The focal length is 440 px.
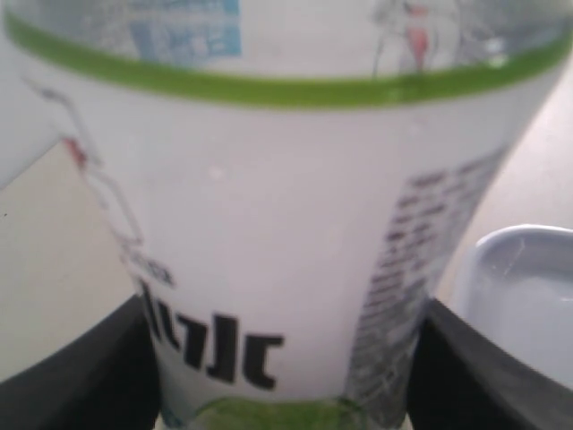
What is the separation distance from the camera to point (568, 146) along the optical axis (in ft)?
0.79

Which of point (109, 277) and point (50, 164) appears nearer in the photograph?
point (109, 277)

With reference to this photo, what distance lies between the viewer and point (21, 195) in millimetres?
339

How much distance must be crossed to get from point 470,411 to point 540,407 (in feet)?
0.04

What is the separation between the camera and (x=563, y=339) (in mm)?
162

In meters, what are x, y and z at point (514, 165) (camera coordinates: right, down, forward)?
(0.120, -0.016, 0.233)

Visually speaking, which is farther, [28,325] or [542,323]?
[28,325]

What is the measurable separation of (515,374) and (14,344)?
23.8 cm

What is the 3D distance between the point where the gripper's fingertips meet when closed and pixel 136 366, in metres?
0.04

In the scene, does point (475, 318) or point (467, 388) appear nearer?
point (467, 388)

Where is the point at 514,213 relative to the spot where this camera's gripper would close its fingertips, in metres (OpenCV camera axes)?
(0.104, -0.023, 0.085)

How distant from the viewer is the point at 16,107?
336 mm

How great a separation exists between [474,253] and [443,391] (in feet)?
0.35

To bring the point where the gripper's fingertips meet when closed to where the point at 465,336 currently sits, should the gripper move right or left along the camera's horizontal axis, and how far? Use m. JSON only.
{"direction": "right", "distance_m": 0.034}

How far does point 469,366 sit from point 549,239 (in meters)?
0.13

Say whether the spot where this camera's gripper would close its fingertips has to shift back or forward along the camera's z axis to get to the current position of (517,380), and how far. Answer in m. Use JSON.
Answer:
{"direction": "back", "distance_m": 0.046}

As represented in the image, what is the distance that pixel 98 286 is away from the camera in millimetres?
246

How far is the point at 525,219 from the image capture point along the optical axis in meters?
0.20

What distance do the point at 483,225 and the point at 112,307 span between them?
189 mm

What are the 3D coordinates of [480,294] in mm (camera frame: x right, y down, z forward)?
(76, 38, 172)

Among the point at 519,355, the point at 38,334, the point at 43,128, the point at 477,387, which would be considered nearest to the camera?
the point at 477,387

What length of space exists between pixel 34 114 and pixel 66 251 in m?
0.14

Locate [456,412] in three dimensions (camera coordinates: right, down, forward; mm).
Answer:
(31, 40, 81)

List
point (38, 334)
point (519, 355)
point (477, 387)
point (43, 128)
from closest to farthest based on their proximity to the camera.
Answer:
point (477, 387)
point (519, 355)
point (38, 334)
point (43, 128)

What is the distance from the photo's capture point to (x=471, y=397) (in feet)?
0.24

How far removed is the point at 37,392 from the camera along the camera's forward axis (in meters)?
0.07

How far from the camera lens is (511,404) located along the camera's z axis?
6.6 centimetres
